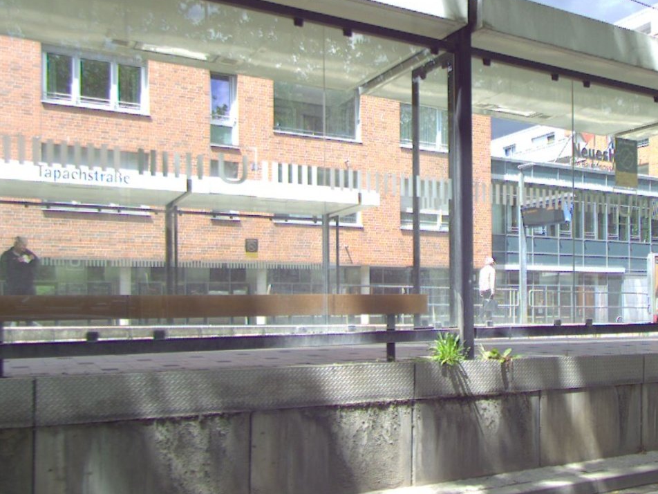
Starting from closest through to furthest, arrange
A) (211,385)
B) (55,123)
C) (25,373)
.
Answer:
(25,373) < (211,385) < (55,123)

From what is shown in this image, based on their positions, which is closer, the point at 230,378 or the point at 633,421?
the point at 230,378

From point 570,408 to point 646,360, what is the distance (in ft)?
3.21

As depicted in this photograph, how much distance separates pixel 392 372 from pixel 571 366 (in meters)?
1.71

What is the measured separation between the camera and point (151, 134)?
2034cm

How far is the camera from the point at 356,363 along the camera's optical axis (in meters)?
4.56

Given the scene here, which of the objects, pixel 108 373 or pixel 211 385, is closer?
pixel 108 373

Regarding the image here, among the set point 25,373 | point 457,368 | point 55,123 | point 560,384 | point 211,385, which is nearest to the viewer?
point 25,373

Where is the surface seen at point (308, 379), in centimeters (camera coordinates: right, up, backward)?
(-13, -83, -443)

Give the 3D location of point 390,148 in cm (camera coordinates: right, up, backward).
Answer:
(221, 327, -2383)

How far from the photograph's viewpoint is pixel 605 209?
5.84 meters

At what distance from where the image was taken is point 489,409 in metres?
5.01

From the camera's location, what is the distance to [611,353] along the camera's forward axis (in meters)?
5.62

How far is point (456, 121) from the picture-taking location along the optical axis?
203 inches

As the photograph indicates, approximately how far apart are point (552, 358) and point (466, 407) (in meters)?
0.92

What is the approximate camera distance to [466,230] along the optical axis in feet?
17.0

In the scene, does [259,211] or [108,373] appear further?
[259,211]

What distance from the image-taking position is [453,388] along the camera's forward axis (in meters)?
4.96

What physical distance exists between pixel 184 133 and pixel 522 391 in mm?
17132

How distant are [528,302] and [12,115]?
48.0ft

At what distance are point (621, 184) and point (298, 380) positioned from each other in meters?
3.52

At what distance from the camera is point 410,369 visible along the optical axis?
4783mm

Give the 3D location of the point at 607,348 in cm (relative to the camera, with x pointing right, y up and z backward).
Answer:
(258, -90, -607)
